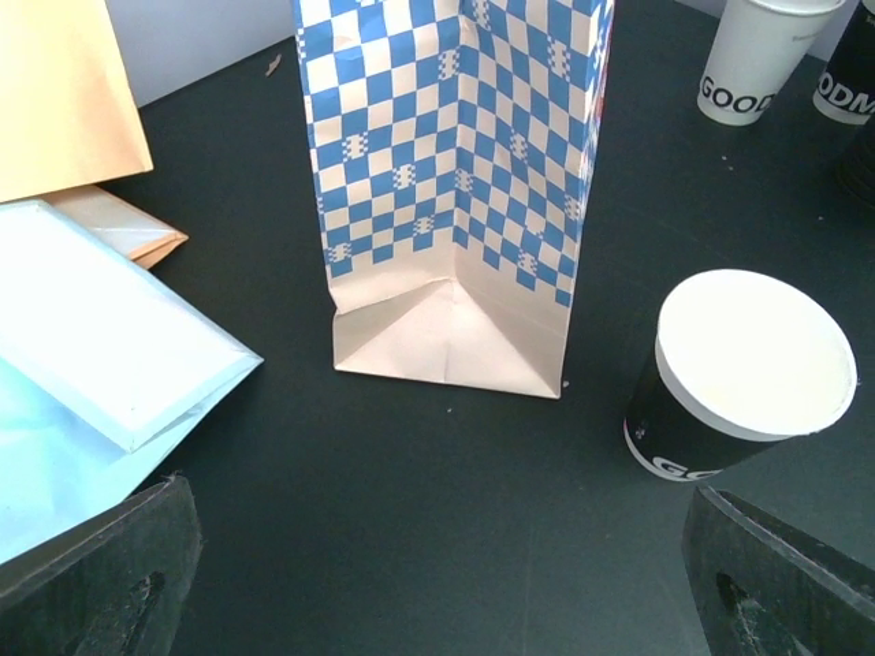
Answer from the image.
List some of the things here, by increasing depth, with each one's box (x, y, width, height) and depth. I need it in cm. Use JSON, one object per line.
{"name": "black paper cup", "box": [623, 269, 234, 213], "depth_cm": 24.3}
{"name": "blue checkered paper bag", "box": [293, 0, 319, 398], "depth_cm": 25.4}
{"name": "light blue paper bag", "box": [0, 201, 261, 362], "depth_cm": 30.4}
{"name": "brown paper bag", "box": [0, 0, 152, 202], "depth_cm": 37.0}
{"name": "brown paper bag", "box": [40, 186, 147, 83], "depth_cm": 41.4}
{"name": "white paper cup", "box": [697, 0, 148, 126], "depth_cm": 44.1}

